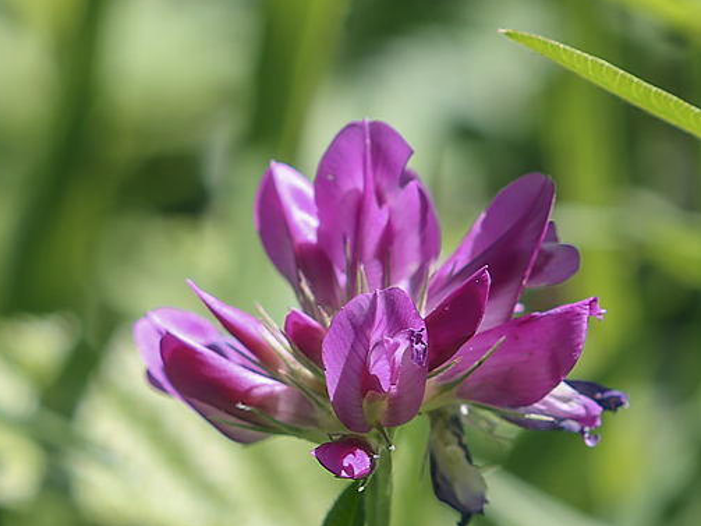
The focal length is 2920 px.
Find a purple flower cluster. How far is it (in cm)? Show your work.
Location: (389, 322)
Edges: (140, 322), (601, 314)
Size in pixels = √((601 − 140)² + (322 − 314)²) = 461 px
Physical size ≈ 3.0 cm
Distance = focal length × physical size ÷ size in pixels = 2920 × 3.0 ÷ 461 = 19.0 cm
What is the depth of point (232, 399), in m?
0.19
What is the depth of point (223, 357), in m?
0.19
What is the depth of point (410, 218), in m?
0.20
